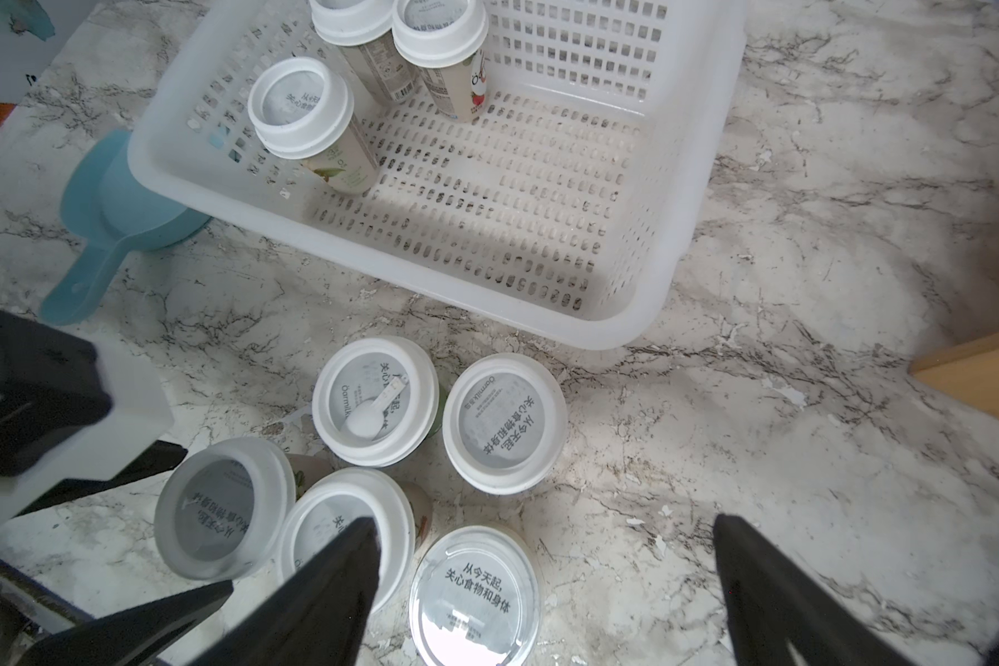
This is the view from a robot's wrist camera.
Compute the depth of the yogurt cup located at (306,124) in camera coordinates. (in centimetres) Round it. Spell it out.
twenty-five centimetres
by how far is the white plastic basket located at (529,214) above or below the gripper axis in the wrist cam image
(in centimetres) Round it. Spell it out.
up: three centimetres
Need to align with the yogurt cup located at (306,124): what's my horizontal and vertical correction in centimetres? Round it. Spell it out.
left: sixteen centimetres, up: nine centimetres
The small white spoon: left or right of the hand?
left
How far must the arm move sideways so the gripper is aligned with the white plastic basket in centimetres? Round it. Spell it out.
left: one centimetre
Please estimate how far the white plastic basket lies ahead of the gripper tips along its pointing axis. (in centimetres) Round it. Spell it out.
twenty-six centimetres
